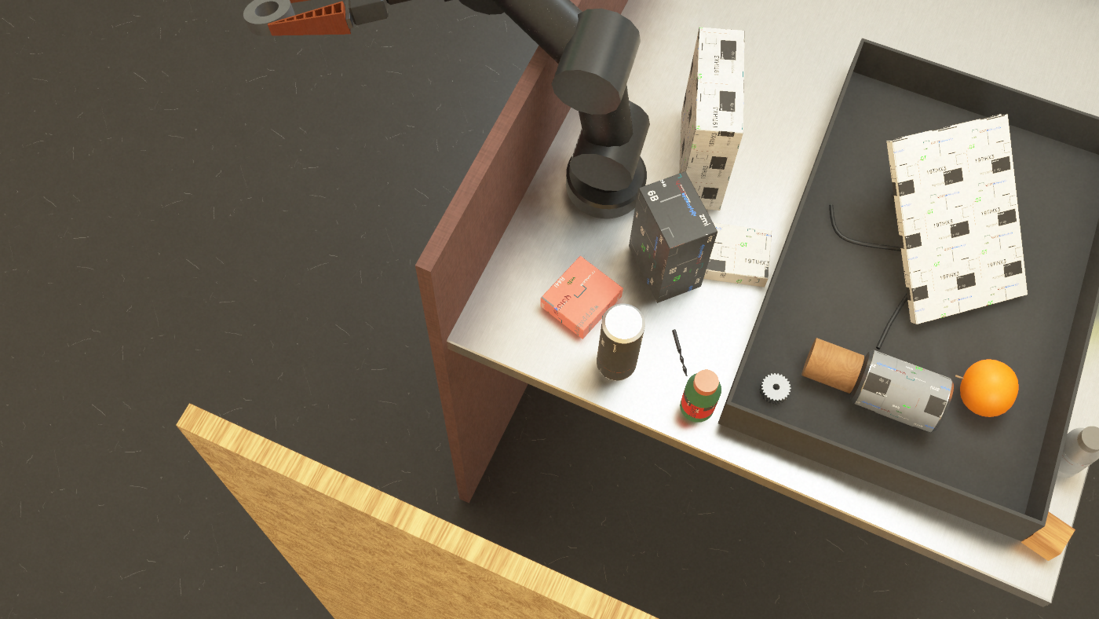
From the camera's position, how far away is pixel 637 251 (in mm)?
1624

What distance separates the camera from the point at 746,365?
1582 millimetres

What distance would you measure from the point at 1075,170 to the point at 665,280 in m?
0.640

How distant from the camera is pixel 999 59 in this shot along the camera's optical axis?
5.893 ft

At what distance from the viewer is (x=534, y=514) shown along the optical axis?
228.9 cm

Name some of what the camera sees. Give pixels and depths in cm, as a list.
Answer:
- cylinder (833, 365): 153.1 cm

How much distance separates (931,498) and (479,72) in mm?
1571

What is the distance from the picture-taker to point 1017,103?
1700mm

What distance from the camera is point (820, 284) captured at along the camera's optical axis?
1.633 m

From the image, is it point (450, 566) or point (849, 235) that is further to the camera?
point (849, 235)

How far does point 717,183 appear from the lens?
5.298ft

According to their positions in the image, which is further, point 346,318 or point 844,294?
point 346,318

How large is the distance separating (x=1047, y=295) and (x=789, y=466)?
44.3 cm

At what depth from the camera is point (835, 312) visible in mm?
1616

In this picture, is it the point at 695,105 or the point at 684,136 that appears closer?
the point at 695,105

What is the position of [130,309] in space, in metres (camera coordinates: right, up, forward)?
(-0.855, 0.001, 2.451)

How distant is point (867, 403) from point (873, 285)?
0.196 metres

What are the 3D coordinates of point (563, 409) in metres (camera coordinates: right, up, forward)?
(0.027, -0.198, 2.377)
